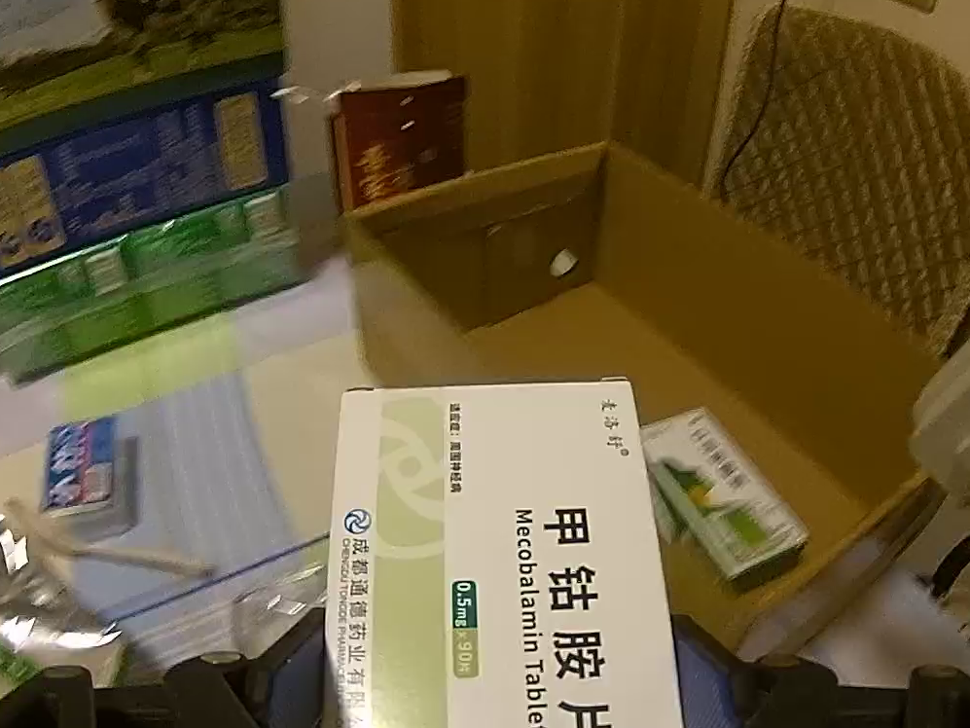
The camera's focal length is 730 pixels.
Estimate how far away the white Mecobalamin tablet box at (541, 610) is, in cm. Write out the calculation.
Physical span ≈ 6.8 cm
Opposite edges: (325, 610), (669, 610)
Span in pixels = 669 - 325 = 344 px
Distance from the camera = focal length · physical span / span in pixels = 730 · 6.8 / 344 = 14.4 cm
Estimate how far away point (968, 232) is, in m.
0.617
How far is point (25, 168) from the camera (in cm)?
39.3
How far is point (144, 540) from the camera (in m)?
0.404
